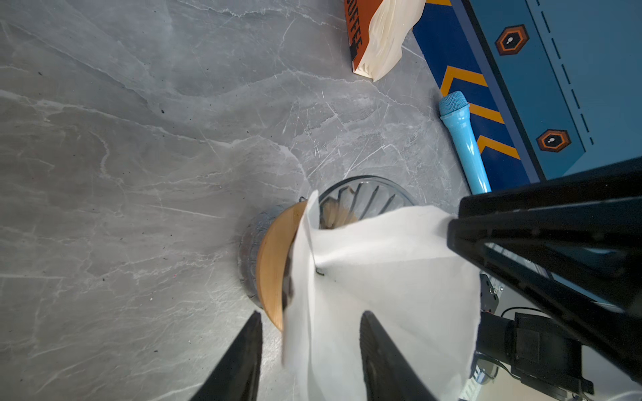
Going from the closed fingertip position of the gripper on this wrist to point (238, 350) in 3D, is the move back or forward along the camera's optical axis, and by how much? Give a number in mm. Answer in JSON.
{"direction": "back", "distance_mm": 23}

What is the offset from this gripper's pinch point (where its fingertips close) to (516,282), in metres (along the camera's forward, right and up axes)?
(0.005, 0.091, 0.015)

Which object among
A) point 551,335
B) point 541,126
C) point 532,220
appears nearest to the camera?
point 532,220

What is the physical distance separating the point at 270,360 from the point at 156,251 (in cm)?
16.0

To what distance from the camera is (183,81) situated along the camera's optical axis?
0.24 m

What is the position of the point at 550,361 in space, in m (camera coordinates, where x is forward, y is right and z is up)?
(0.282, 0.298, -0.194)

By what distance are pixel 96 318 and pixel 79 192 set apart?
100 millimetres

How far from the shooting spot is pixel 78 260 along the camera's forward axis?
18.7 centimetres

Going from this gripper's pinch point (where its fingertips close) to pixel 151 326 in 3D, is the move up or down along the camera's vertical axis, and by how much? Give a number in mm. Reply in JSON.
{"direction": "down", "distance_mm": 60}

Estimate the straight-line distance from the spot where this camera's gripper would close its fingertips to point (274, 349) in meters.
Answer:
0.20

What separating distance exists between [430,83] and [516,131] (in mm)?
206

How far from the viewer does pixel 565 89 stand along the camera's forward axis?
0.39m

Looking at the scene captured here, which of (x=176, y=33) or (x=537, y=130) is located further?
(x=537, y=130)

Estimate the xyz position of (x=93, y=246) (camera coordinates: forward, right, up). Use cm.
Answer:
(19.3, -18.8, -4.1)

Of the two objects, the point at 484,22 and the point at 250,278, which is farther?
the point at 484,22

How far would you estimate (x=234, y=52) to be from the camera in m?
0.27

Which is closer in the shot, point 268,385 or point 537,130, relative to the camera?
point 268,385

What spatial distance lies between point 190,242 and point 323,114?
22.6cm

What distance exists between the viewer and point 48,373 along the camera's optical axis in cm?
17.2

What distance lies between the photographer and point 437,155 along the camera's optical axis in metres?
0.43

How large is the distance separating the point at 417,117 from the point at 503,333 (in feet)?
1.16

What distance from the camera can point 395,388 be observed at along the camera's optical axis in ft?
0.19

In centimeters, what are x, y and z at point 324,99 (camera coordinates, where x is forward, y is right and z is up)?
(32.6, 1.6, 13.0)

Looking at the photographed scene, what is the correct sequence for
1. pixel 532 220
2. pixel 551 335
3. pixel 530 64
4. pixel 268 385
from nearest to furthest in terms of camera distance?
pixel 532 220, pixel 268 385, pixel 551 335, pixel 530 64

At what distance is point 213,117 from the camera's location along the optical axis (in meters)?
0.25

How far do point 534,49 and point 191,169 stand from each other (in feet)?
1.90

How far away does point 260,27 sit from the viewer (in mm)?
293
